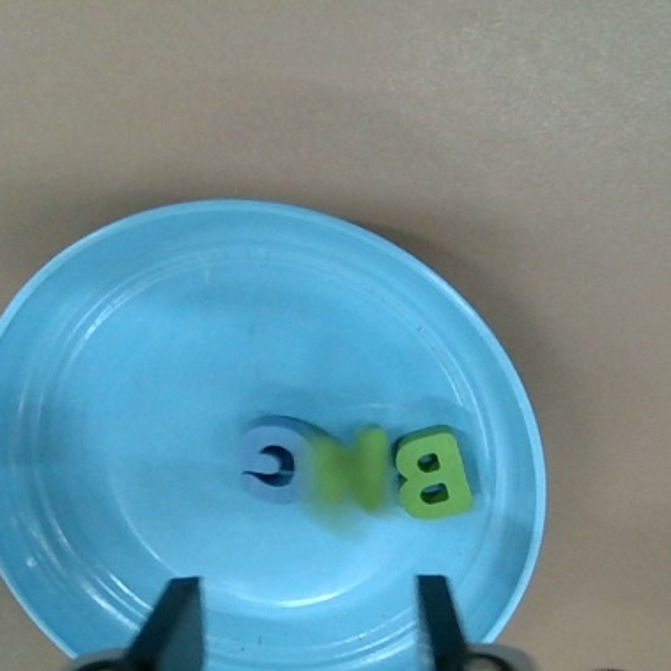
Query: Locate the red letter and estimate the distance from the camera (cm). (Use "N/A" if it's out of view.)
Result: N/A
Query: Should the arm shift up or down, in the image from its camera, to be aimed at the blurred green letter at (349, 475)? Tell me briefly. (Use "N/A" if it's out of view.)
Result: It has to go up to point at the blurred green letter at (349, 475).
